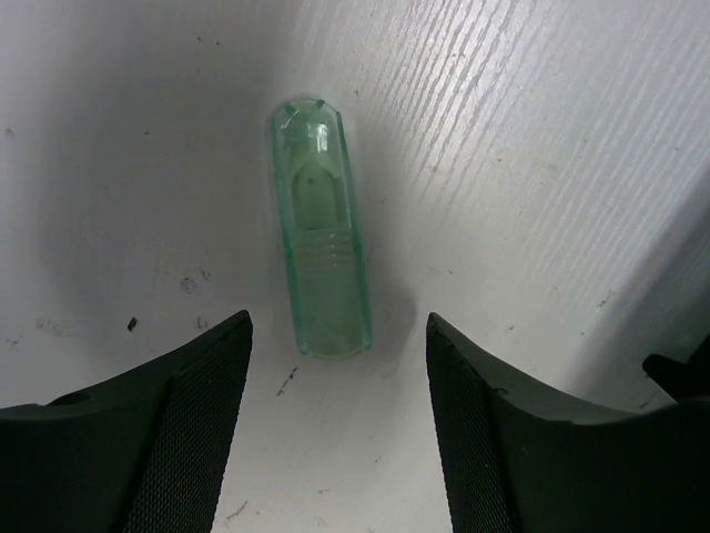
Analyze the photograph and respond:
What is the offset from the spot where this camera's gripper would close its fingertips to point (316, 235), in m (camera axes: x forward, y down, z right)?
(-0.006, -0.029, -0.006)

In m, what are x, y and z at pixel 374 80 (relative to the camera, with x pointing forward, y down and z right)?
(0.124, -0.055, 0.005)

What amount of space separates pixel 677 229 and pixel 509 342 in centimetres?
7.0

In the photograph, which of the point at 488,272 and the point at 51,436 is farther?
the point at 488,272

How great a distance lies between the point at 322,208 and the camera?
0.140 metres

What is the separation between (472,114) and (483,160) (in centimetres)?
1.5

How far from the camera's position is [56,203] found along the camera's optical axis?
0.134 metres

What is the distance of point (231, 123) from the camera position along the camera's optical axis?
12.7 centimetres

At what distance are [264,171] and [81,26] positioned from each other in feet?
0.196

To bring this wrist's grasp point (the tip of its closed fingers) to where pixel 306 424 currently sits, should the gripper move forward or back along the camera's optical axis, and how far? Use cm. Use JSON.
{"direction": "forward", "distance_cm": 3.1}

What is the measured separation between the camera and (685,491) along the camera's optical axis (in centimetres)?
3.7

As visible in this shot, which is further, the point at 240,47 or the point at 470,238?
the point at 470,238

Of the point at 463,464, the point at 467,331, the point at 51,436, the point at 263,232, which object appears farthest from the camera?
the point at 467,331

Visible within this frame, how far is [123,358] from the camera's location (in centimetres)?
16.0

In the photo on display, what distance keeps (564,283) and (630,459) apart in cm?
12.5

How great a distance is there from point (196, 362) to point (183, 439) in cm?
1.7

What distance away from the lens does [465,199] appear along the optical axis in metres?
0.142

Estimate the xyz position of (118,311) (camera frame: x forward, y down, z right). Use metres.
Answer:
(0.152, 0.013, -0.084)

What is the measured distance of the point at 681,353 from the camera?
17.6 centimetres

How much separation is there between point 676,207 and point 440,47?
0.324 feet

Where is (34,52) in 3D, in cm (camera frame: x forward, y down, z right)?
(11.6, -6.0, -8.7)

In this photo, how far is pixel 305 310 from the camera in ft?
0.510

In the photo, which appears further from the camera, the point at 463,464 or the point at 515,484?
the point at 463,464

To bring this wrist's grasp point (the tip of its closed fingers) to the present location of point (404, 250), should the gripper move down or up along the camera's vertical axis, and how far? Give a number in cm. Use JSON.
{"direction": "up", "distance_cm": 2.4}

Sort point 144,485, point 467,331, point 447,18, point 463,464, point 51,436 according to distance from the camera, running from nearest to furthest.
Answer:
1. point 51,436
2. point 144,485
3. point 463,464
4. point 447,18
5. point 467,331

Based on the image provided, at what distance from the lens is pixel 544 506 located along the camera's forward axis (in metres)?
0.061

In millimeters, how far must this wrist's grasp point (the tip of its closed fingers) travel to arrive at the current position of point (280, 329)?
24
